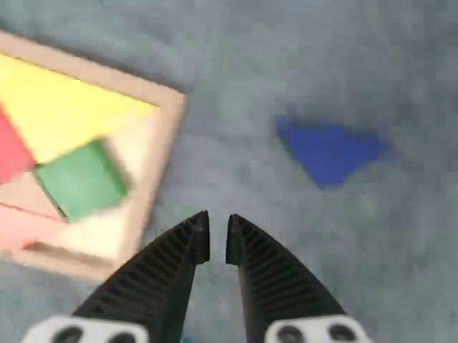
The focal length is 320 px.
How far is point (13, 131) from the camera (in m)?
0.169
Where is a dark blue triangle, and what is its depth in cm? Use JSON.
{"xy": [329, 151], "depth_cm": 18.3}
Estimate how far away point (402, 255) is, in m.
0.203
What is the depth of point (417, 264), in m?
0.205
